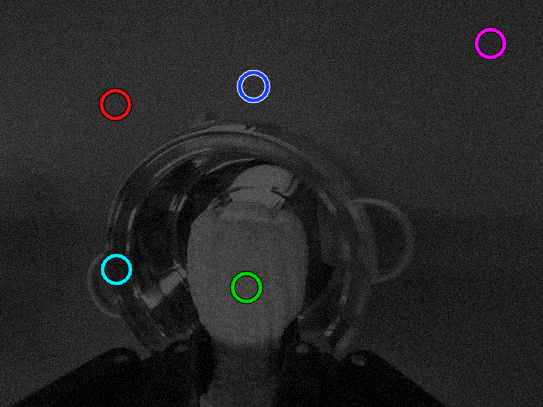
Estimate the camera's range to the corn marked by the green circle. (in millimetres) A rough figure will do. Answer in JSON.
{"estimate_mm": 120}
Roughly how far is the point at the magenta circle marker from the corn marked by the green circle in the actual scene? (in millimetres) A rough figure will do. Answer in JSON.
{"estimate_mm": 366}
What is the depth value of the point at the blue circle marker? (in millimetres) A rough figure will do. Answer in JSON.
{"estimate_mm": 386}
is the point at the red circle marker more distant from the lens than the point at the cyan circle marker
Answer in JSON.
{"estimate": true}
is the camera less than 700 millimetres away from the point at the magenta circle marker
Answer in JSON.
{"estimate": true}
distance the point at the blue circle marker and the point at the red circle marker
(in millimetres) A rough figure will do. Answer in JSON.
{"estimate_mm": 189}
